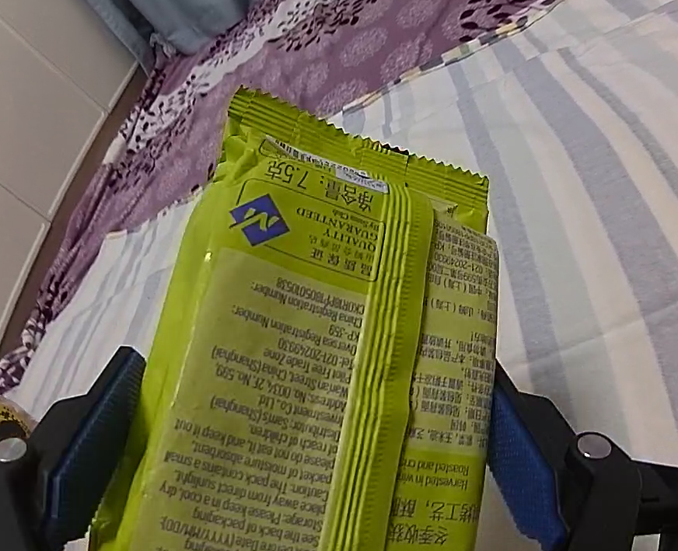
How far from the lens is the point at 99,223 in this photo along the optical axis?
3.377 feet

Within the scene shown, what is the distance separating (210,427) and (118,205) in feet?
3.529

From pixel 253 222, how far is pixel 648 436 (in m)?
0.194

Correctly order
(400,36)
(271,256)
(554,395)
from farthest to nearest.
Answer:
1. (400,36)
2. (554,395)
3. (271,256)

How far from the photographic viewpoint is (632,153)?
0.257 meters

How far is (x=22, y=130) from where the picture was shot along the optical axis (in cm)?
97.0

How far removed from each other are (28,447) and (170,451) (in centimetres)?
2.5

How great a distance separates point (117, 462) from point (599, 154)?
1.021 ft

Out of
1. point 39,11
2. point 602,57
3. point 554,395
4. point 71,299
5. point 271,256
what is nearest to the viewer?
point 271,256

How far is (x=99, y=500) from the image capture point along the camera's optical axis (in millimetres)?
73

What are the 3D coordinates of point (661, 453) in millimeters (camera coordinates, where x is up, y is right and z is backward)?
(-82, 142, -164)

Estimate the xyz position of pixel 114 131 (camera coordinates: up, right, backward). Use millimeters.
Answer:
(416, -661, -1256)

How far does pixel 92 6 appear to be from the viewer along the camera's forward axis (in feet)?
3.996

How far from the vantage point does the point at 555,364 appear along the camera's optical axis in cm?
22.2

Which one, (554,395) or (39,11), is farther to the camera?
(39,11)

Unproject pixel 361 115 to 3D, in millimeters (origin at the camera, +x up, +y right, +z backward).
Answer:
(214, 33, -617)

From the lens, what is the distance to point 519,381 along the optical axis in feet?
0.754

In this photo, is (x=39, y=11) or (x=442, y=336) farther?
(x=39, y=11)

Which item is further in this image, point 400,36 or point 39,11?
point 39,11

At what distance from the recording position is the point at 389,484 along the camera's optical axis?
82mm

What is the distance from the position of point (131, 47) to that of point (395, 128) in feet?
4.017

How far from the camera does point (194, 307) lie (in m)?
0.085

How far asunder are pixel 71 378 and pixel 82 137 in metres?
0.857
